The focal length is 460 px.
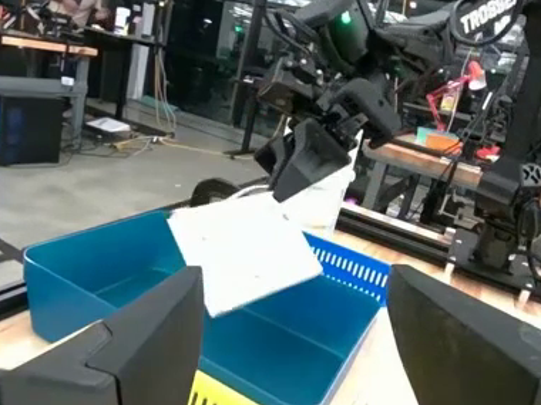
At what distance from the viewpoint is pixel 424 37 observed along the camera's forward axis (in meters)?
0.497

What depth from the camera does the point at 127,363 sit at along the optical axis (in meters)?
0.061

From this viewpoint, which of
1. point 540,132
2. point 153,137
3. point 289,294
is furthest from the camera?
point 153,137

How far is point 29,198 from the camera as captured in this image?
2618 millimetres

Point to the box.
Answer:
[242,250]

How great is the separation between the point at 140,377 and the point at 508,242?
2.392 ft

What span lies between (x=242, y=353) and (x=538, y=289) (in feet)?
1.633

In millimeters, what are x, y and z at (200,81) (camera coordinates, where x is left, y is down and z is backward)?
(707, -1210, -4607)

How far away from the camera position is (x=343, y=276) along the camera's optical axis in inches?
22.06

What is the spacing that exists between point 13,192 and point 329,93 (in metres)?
2.684

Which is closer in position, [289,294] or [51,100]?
[289,294]

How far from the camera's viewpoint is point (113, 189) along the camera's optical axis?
3.029 meters

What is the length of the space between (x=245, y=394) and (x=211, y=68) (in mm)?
4538

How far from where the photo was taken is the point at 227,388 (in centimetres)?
27.0

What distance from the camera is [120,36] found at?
11.397 ft

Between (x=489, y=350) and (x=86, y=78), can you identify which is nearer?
(x=489, y=350)

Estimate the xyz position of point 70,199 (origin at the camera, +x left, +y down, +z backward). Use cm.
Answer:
(119.8, -1.7, -272.3)

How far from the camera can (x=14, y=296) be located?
38.2 cm
